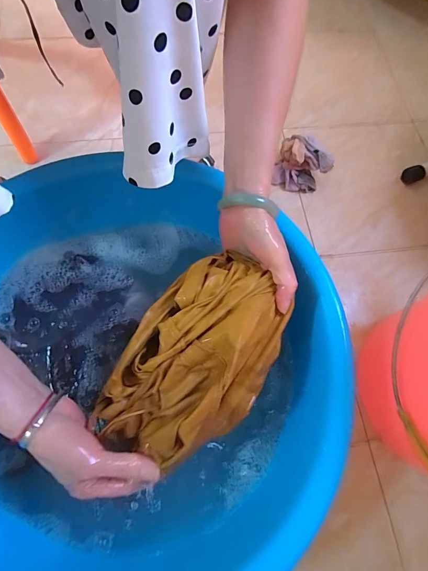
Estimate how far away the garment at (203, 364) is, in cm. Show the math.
Opposite edges: (253, 262), (143, 456)
Actual size ≈ 22.3 cm
Apparent size = √((253 − 143)² + (456 − 262)²) = 223 px
Focal length ≈ 320 px
Depth = focal length × actual size ÷ apparent size = 320 × 22.3 ÷ 223 = 32.0 cm
